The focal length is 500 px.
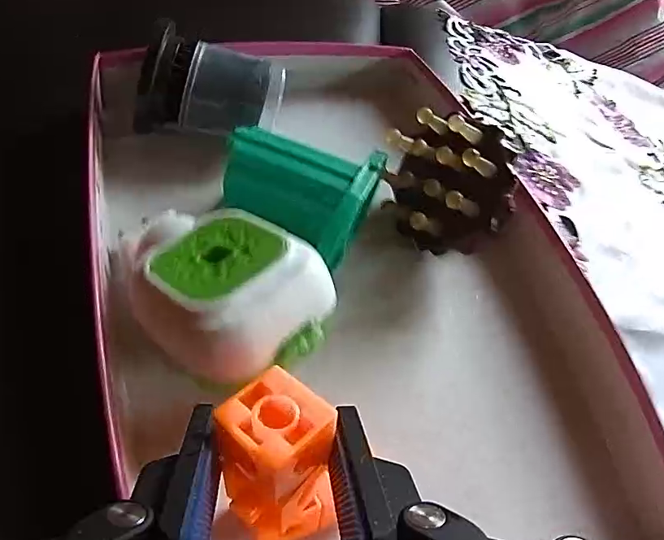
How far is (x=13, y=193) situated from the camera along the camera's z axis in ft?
0.655

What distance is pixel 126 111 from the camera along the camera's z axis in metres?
0.234

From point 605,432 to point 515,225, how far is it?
0.105 meters

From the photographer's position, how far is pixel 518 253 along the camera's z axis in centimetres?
22.9

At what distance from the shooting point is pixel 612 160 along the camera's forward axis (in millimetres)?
353

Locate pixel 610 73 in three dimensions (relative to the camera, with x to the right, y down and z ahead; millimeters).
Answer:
(317, -218, 465)

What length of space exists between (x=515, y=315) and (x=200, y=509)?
0.171 meters

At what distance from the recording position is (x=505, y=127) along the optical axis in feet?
1.053

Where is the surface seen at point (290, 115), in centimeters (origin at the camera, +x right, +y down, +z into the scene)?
(-2.1, -8.4, 26.3)

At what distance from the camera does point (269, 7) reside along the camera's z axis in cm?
36.8

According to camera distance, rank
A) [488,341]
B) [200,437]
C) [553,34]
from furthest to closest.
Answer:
[553,34]
[488,341]
[200,437]

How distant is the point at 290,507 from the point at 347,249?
11.5 cm

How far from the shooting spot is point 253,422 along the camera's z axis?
0.109 meters

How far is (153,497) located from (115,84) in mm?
217

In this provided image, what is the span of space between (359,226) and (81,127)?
0.514 feet

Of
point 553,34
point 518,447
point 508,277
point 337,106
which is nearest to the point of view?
point 518,447

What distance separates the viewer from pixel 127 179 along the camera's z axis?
0.689ft

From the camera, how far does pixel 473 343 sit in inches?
7.88

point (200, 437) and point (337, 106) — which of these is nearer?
point (200, 437)

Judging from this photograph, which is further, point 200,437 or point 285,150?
point 285,150

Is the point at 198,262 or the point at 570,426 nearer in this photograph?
the point at 198,262

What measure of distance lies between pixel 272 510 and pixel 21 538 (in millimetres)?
88

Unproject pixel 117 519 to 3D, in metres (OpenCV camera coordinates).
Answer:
(-0.035, 0.042, 0.071)
